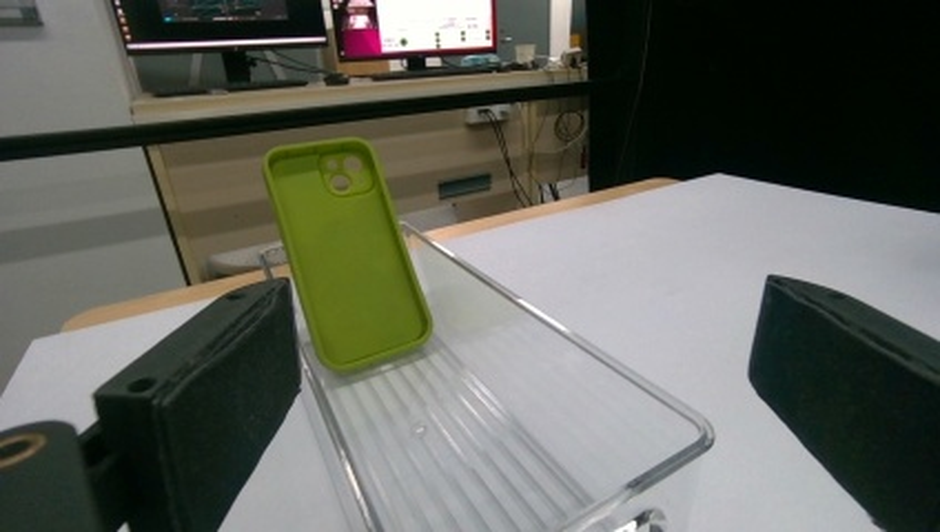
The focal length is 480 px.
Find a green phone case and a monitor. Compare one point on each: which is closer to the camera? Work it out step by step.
Green phone case: at (366, 315), depth: about 31.0 cm
Monitor: at (413, 29), depth: about 174.8 cm
Compare the depths: 31.0 < 174.8
Answer: green phone case
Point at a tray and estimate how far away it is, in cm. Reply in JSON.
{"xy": [499, 433], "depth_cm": 24.8}
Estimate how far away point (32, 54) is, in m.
1.017
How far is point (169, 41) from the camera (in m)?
1.457
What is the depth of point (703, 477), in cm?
21.6
